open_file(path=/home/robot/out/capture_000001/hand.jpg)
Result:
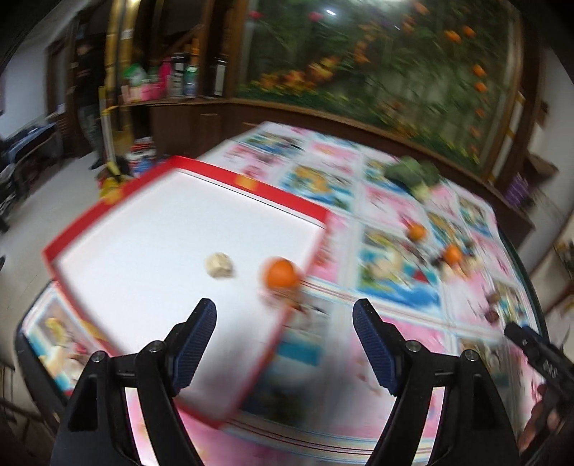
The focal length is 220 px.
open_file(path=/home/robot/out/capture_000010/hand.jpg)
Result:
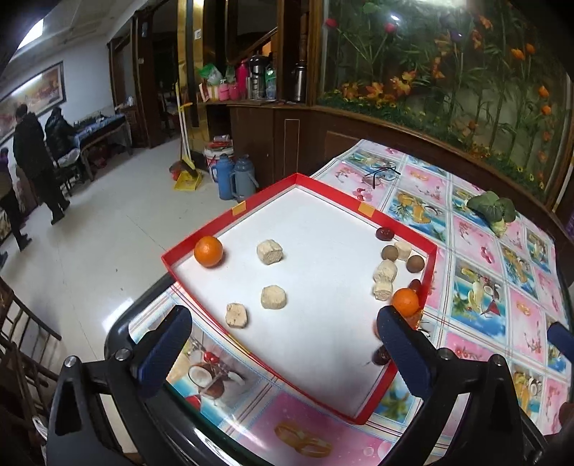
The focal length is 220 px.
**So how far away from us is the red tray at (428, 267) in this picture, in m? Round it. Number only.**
0.25

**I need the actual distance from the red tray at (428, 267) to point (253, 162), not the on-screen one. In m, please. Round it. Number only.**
1.59

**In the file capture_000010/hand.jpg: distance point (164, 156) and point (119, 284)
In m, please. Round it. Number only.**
2.15

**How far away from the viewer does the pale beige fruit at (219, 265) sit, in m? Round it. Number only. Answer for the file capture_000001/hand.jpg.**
0.20

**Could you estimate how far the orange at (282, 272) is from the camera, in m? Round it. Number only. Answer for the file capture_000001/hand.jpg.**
0.19

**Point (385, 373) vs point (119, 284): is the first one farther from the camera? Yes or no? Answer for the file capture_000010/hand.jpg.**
No.

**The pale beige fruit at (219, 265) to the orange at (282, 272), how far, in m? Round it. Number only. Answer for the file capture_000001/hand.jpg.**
0.06

